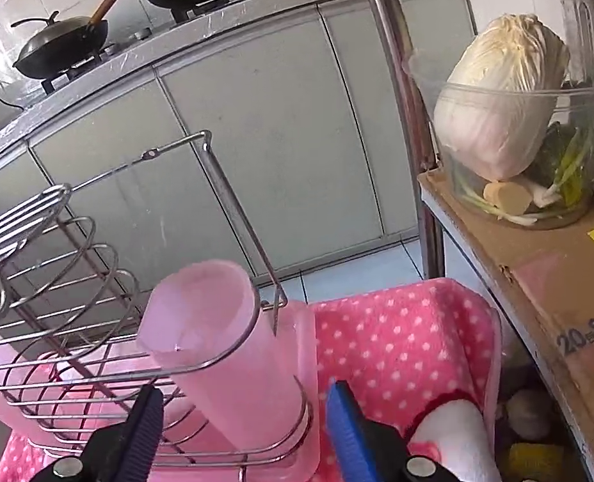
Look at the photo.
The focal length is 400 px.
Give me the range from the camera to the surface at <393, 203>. 109.4 cm
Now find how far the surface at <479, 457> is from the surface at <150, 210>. 97.0 cm
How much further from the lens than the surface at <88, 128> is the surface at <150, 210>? 15.4 cm
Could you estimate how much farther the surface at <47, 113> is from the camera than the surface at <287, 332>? 47.1 cm
